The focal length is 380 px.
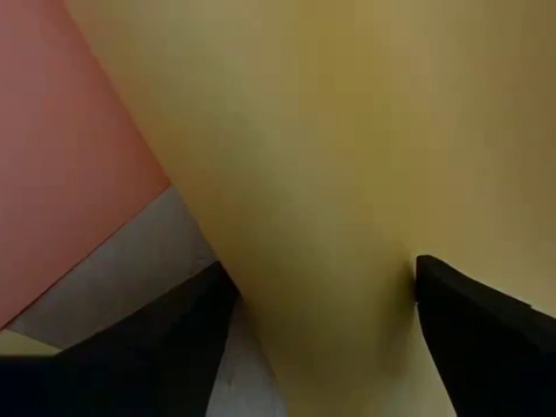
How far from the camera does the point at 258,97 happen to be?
8.9 cm

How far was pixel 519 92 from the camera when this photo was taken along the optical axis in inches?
5.01

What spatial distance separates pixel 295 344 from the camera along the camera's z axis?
0.101 m

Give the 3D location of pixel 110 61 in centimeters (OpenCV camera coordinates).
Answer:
(-4.1, -3.6, 9.1)

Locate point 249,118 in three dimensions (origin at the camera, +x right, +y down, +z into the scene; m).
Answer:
(-0.007, -0.021, 0.088)

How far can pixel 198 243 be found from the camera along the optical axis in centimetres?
10.5

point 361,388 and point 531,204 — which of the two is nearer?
point 361,388

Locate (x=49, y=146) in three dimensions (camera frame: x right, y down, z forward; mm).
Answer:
(-57, -15, 94)

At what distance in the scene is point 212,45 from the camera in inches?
3.34

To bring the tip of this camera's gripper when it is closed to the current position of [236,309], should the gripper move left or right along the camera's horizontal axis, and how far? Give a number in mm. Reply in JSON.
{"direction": "left", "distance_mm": 23}

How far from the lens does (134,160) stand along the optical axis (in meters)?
0.101

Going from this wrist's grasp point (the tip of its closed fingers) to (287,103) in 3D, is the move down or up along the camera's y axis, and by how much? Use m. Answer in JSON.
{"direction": "up", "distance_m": 0.045}

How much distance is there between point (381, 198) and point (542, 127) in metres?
0.073

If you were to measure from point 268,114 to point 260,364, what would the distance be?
0.068 m

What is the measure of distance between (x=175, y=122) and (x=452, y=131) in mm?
86

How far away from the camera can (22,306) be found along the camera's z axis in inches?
3.50

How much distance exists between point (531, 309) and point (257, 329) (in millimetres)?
65

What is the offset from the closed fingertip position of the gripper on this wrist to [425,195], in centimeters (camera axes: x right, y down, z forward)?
(3.4, -2.3, 0.7)

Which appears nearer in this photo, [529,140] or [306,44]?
[306,44]

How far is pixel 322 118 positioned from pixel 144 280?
6.3cm

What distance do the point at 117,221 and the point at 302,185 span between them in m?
0.049

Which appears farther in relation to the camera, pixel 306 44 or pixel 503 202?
pixel 503 202

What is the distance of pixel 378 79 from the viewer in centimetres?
10.9

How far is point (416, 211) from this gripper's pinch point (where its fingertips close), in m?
0.036

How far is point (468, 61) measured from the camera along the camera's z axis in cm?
12.1
